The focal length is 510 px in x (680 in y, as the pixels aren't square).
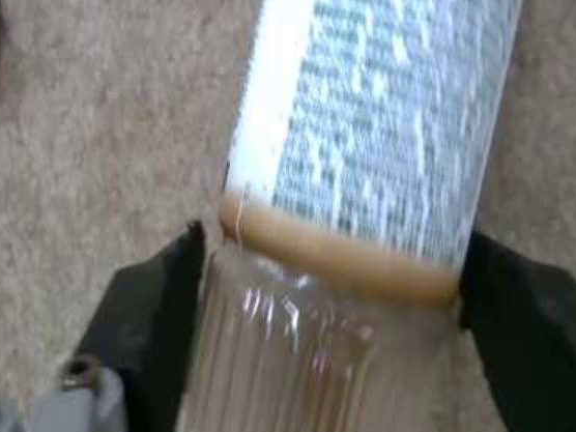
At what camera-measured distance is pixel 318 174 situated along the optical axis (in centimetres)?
11.4

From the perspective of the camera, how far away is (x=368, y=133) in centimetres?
11.6

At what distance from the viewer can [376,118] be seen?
0.116 metres

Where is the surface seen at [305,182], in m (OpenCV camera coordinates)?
(0.004, -0.005, 0.114)

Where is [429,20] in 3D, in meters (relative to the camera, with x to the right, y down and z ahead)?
(0.032, -0.033, 0.116)

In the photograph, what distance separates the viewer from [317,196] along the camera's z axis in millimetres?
114

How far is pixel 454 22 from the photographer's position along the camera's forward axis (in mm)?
117

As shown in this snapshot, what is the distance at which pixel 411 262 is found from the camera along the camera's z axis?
0.114 m

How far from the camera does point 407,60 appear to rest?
0.116 meters

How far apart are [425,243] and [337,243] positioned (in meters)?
0.021

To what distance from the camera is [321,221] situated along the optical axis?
114 millimetres

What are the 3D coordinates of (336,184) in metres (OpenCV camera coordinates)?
(0.011, -0.005, 0.115)

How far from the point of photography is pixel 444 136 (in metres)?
0.118
